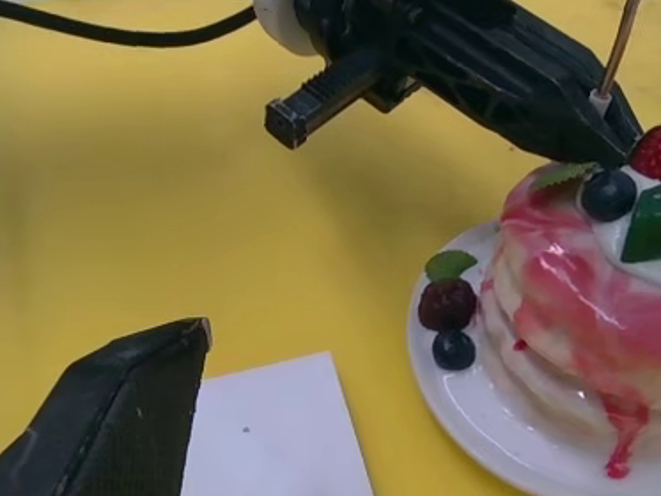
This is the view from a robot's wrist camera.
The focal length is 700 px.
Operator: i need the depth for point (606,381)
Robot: around 17.5 centimetres
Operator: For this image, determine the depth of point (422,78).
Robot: around 21.2 centimetres
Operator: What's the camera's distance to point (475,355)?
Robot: around 21.6 centimetres
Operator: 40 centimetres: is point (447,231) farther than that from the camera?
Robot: no
